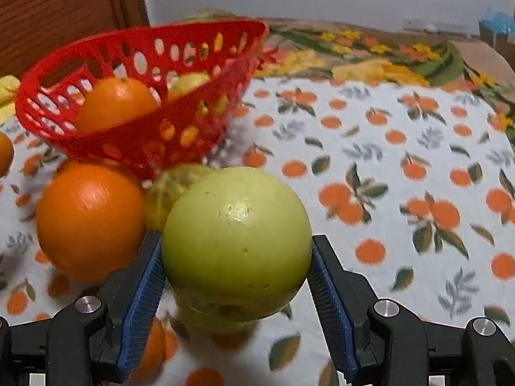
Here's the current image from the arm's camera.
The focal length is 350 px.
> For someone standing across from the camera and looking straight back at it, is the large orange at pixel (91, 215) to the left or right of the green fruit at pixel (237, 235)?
right
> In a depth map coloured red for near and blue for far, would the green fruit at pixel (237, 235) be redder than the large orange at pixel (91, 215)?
yes
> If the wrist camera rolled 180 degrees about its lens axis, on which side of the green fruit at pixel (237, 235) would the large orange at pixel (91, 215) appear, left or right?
right
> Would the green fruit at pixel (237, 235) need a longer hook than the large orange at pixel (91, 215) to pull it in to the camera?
no
